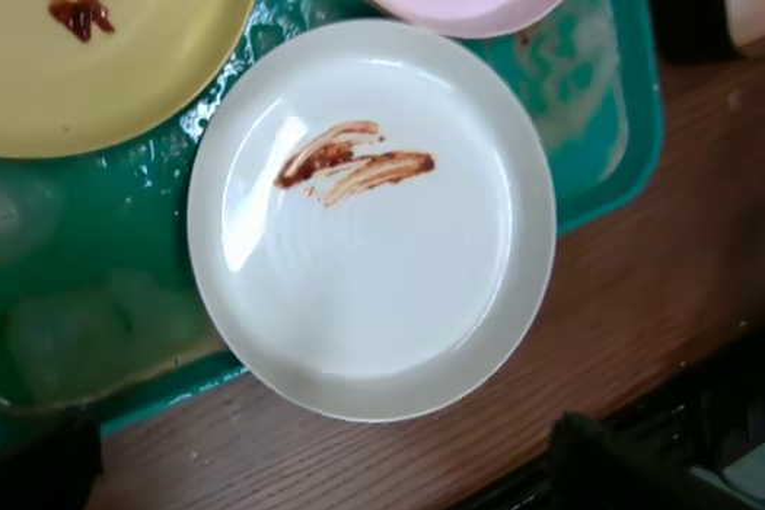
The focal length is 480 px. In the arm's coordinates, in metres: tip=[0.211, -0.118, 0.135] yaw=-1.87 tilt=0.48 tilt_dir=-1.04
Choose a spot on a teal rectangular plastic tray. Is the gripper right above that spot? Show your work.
Teal rectangular plastic tray: at (45, 328)
Spot straight below the gripper: (228, 308)
Gap right in the image ≈ -0.076 m
Gap up in the image ≈ -0.008 m
Image right, in the arm's axes = (cos(yaw), sin(yaw)) = (cos(-1.87), sin(-1.87)) = (-0.295, -0.956)
Image up, in the arm's axes = (-sin(yaw), cos(yaw)) = (0.956, -0.295)
Move = gap right × image right + gap up × image up = -0.076 × (-0.295, -0.956) + (-0.008) × (0.956, -0.295) = (0.015, 0.075) m
New position = tip + move = (0.211, -0.118) + (0.015, 0.075) = (0.226, -0.043) m
Distance to move = √(0.015² + 0.075²) = 0.076 m
Lined up (within 0.02 m)? 0.076 ≥ 0.02, so no
